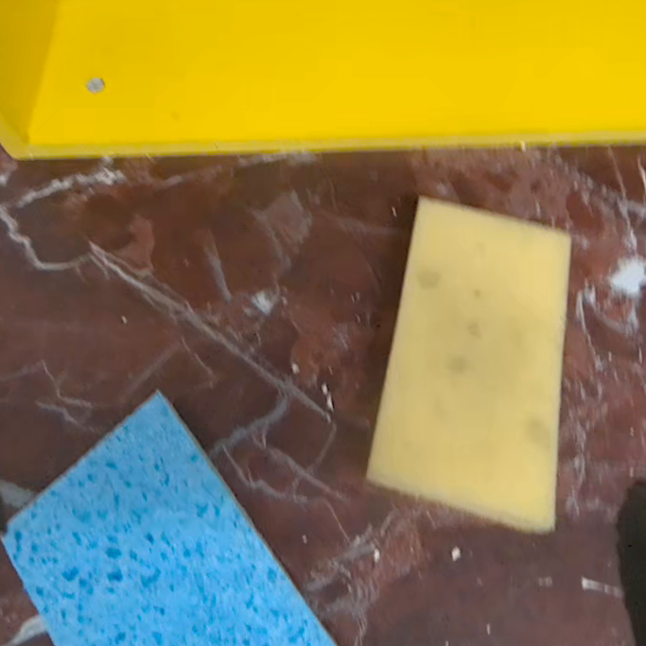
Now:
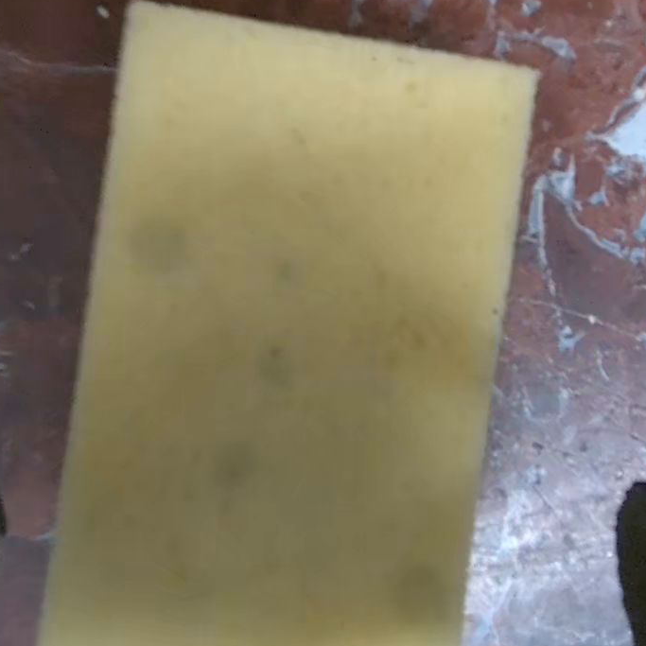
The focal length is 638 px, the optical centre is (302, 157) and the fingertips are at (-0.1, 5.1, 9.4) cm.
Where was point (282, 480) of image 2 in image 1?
[478, 373]
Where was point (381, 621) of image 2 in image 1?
[520, 439]
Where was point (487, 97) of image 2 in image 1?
[553, 241]
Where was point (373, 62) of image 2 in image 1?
[508, 224]
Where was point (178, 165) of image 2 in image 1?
[435, 253]
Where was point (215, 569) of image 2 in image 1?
[451, 406]
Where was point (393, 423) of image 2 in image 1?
[522, 356]
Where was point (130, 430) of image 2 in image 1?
[418, 345]
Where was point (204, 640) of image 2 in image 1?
[447, 434]
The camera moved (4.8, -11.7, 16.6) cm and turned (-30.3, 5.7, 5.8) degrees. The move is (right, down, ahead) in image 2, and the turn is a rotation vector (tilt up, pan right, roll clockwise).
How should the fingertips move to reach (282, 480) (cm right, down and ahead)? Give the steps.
Same point in image 1: (478, 373)
Lens distortion: small
Corrected for the turn = (478, 373) rotated by (30.3, -5.7, -5.8) degrees = (409, 11)
Shift in y = 11 - 480 = -469 px
Pixels from centre = 11 - 157 = -146 px
Depth = (focal length * move down - pixels from centre * move ahead) / shift = (638 * (-11.7) - (-146) * 16.6) / (-469) = (-7464.6 - (-2423.6)) / (-469) = -5041 / (-469) = 10.7 cm
Right of the camera ~ -0.3 cm
Down from the camera ~ 5.1 cm
Offset = (right, down, depth) - fingertips = (-0.3, 5.1, 10.7) - (-0.1, 5.1, 9.4) = (-0.2, 0.0, 1.3) cm
Is that point where the fingertips would close? maybe
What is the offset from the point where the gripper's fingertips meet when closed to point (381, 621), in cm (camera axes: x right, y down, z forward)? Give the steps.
Same point in image 1: (520, 439)
Lens distortion: small
Corrected for the turn = (520, 439) rotated by (30.3, -5.7, -5.8) degrees = (445, 65)
Shift in y = 65 - 621 = -556 px
Pixels from centre = 65 - 157 = -92 px
Depth = (focal length * move down - pixels from centre * move ahead) / shift = (638 * (-11.7) - (-92) * 16.6) / (-556) = (-7464.6 - (-1527.2)) / (-556) = -5937.4 / (-556) = 10.7 cm
Right of the camera ~ 1.3 cm
Down from the camera ~ 7.3 cm
Offset = (right, down, depth) - fingertips = (1.3, 7.3, 10.7) - (-0.1, 5.1, 9.4) = (1.4, 2.2, 1.3) cm
Is that point where the fingertips would close? no
